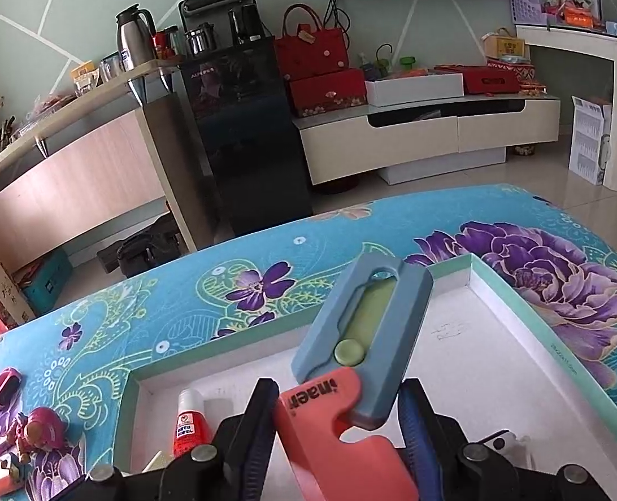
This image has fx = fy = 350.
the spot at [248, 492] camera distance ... 7 cm
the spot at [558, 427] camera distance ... 15 cm
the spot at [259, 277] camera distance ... 34 cm
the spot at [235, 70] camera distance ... 103 cm
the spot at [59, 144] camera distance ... 130 cm
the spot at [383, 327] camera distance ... 12 cm
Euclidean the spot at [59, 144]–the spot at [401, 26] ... 170 cm
